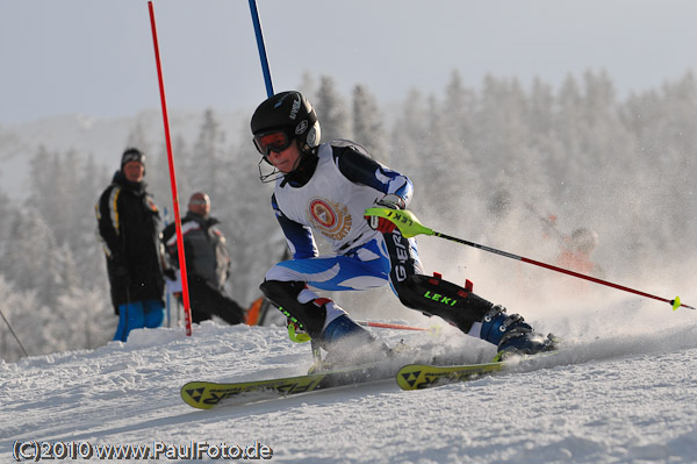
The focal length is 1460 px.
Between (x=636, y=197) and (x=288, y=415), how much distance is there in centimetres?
2691

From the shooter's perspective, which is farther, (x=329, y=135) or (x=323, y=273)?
(x=329, y=135)

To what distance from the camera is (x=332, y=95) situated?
59906mm

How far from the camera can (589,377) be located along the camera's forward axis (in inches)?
228

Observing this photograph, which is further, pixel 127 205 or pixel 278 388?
pixel 127 205

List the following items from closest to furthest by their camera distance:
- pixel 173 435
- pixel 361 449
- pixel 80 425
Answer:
pixel 361 449 → pixel 173 435 → pixel 80 425

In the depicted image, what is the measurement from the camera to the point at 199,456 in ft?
15.4

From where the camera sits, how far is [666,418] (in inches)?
171

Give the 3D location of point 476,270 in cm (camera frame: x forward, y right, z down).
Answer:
(1725, 151, 45)

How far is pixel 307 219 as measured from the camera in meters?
8.59

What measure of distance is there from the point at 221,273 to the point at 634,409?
13.8 metres

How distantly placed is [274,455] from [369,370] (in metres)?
2.61

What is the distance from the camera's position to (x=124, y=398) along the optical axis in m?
8.15

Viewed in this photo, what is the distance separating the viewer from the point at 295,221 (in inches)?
348

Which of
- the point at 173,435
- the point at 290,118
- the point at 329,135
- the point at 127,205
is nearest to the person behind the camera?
the point at 173,435

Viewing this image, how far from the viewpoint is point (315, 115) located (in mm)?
8297

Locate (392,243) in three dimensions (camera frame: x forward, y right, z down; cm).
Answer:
(773, 23, 6)

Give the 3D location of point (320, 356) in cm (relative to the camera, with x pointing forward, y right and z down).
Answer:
(837, -16, 71)

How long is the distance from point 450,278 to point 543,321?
4.69 m

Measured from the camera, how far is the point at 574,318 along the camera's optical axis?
10.2 metres

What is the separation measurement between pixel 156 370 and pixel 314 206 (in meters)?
2.13

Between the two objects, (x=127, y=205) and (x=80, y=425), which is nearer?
(x=80, y=425)

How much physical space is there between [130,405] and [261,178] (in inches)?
54.2
